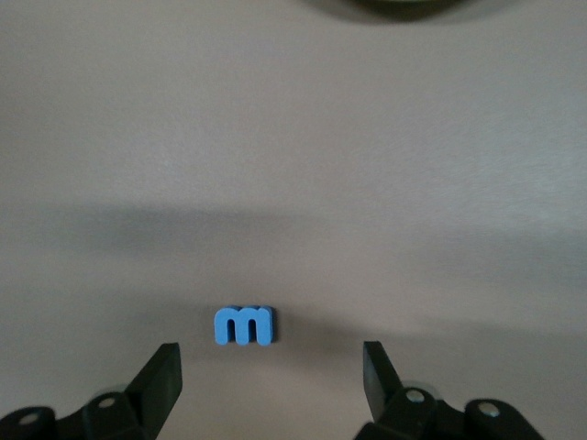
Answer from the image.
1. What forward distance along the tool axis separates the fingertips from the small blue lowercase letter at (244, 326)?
5.8 centimetres
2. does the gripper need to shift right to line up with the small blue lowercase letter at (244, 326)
no
